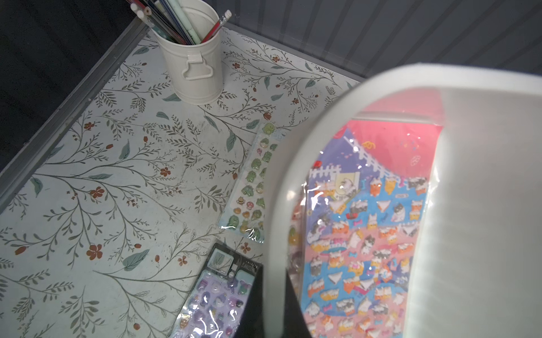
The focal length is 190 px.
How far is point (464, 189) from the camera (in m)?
0.119
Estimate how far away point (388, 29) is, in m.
0.388
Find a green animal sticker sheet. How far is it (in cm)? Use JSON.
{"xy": [241, 218], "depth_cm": 29.4}
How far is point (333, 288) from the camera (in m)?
0.122
